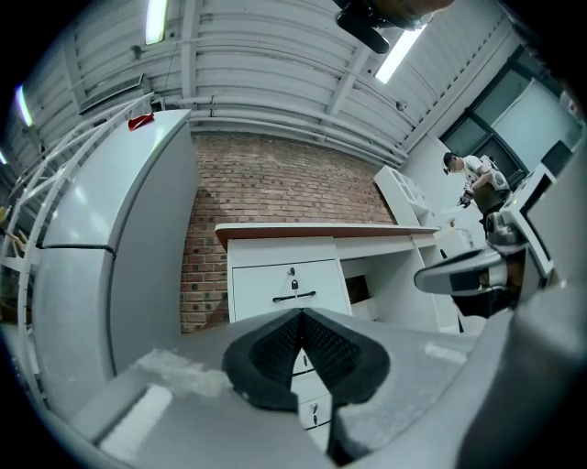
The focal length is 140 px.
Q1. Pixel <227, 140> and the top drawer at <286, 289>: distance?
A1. The straight-line distance between pixel <227, 140> and the top drawer at <286, 289> is 1.789 m.

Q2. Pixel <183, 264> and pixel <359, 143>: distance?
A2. The straight-line distance between pixel <183, 264> and pixel <359, 143> is 2.586 m.

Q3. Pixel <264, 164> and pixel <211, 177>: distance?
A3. The straight-line distance between pixel <264, 164> and pixel <211, 177> is 0.536 m.

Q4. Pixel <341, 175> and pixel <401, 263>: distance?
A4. The straight-line distance between pixel <341, 175> and pixel <401, 263> is 1.342 m.

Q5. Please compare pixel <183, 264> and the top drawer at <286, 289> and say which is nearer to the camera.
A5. Looking at pixel <183, 264> and the top drawer at <286, 289>, what sits nearer the lens is the top drawer at <286, 289>.

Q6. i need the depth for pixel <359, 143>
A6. The camera sees pixel <359, 143> at a depth of 1.805 m.

